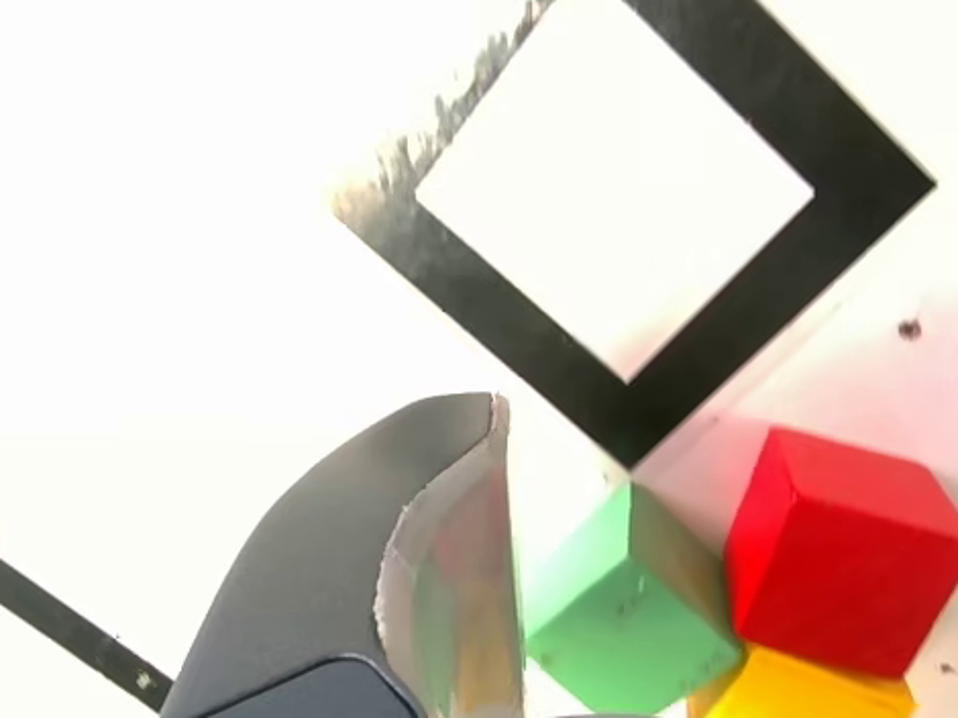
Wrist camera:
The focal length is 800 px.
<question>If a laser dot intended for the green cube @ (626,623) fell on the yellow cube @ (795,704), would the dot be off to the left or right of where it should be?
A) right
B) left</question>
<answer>A)</answer>
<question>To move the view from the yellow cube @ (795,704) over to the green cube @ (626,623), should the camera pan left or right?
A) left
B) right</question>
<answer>A)</answer>
